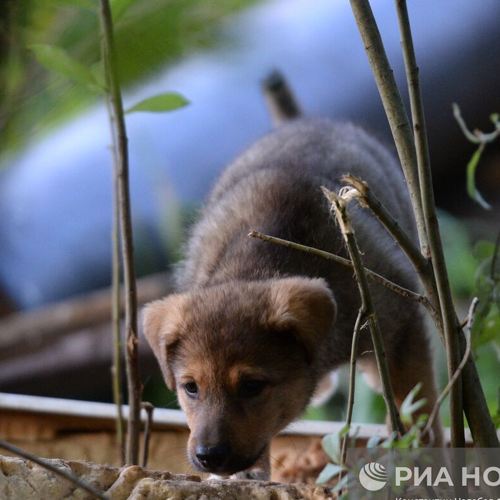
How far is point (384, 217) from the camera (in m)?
3.02
